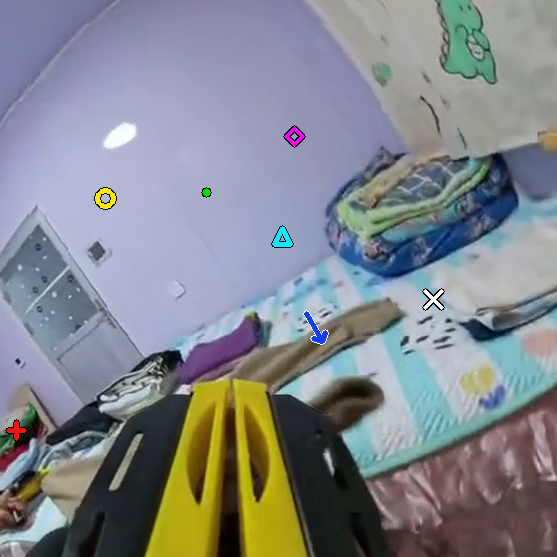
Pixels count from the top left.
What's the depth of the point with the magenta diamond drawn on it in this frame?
2.03m
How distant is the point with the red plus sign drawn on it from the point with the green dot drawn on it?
2.56m
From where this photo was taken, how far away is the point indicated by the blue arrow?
0.94m
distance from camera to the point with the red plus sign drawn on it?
2.24m
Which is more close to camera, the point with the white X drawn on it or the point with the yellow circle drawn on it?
The point with the white X drawn on it
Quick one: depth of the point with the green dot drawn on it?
2.13m
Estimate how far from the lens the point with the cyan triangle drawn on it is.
2.14m
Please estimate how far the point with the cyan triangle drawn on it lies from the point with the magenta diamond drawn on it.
0.60m
